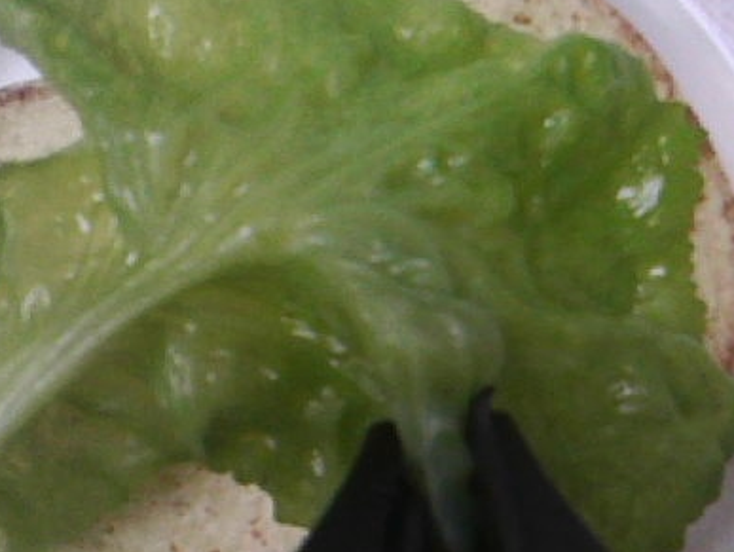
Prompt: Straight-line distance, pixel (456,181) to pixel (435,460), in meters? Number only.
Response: 0.04

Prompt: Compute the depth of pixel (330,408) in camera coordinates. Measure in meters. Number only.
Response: 0.14

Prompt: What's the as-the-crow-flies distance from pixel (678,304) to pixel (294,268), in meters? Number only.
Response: 0.06

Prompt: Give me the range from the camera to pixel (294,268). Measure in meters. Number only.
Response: 0.13

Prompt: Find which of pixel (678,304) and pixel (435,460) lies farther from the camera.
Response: pixel (678,304)

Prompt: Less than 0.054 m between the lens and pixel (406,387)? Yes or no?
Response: No.

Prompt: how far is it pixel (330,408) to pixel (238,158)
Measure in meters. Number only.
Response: 0.04

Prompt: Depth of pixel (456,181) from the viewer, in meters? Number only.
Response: 0.13

